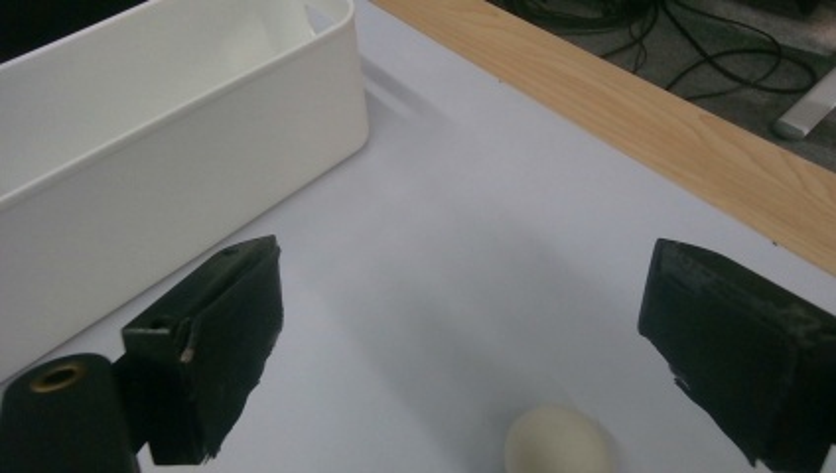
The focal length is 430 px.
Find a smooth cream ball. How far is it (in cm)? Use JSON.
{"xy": [555, 442], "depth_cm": 15.8}
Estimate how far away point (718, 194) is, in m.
0.276
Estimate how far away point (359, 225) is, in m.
0.260
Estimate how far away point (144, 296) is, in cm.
24.2
